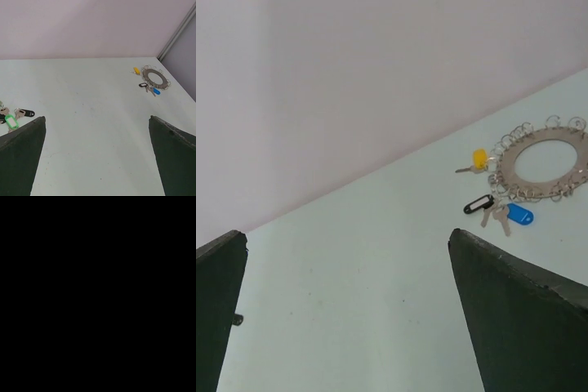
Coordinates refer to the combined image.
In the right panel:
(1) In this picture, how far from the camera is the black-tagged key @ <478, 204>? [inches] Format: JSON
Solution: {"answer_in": 22.0}
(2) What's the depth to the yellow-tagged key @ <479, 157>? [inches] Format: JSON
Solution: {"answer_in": 24.5}
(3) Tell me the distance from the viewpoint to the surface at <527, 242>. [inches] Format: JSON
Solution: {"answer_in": 19.1}
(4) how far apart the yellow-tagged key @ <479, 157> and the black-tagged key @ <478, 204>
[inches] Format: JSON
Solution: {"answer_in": 4.1}
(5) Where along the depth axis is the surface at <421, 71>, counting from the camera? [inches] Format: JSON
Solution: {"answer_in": 24.3}
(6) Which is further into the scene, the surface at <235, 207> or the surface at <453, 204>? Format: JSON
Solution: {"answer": "surface at <235, 207>"}
